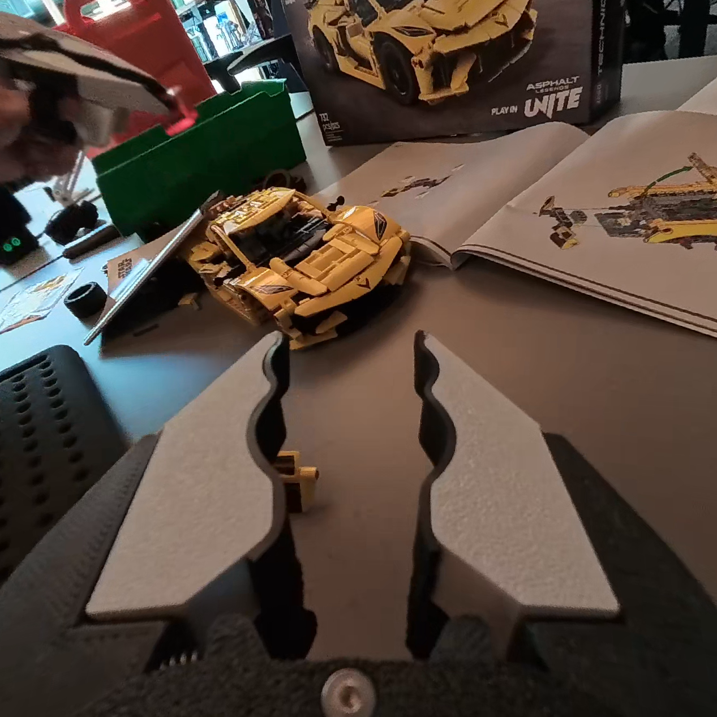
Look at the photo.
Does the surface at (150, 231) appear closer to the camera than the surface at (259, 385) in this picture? No.
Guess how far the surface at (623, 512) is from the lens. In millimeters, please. 74mm.
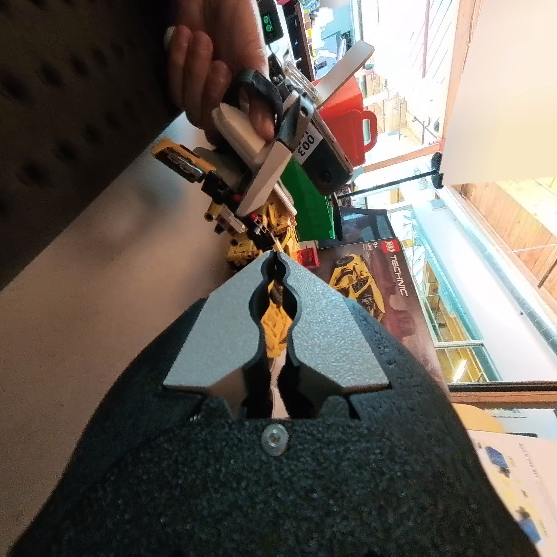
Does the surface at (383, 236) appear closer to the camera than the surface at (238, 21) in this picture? No.
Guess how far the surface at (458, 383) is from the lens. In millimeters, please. 1303mm.
